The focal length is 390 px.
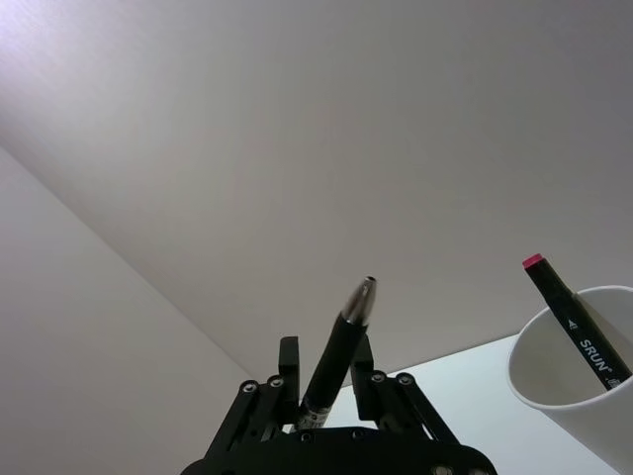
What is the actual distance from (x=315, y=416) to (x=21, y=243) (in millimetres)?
735

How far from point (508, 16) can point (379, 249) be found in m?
0.271

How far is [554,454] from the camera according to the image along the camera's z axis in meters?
0.310

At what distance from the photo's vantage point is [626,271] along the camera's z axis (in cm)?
34.7

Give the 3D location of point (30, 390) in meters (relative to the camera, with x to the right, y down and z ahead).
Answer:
(-0.437, 0.235, 0.595)

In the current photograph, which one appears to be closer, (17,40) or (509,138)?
(509,138)

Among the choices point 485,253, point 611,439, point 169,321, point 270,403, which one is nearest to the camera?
point 270,403

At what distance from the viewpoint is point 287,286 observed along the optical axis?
2.004 ft

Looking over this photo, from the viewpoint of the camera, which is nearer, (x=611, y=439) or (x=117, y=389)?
(x=611, y=439)

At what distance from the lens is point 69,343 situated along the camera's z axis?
2.134 feet

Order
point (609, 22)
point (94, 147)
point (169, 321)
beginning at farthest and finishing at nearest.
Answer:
point (169, 321) → point (94, 147) → point (609, 22)

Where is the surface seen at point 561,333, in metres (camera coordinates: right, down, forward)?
(0.162, 0.063, 0.252)

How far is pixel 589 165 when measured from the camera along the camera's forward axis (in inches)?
12.24

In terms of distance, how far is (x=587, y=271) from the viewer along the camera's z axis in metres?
0.365

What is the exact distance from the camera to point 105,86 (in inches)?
20.75

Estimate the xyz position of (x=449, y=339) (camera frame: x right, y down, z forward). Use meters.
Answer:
(0.178, 0.134, 0.510)

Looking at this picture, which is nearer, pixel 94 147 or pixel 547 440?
pixel 547 440

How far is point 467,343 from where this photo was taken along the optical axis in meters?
0.497

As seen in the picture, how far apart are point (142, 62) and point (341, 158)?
27.3 cm

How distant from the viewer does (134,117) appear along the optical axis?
539 mm

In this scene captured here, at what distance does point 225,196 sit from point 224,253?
125mm

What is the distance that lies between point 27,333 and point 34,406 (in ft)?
0.372

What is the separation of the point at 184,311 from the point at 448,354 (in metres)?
0.565
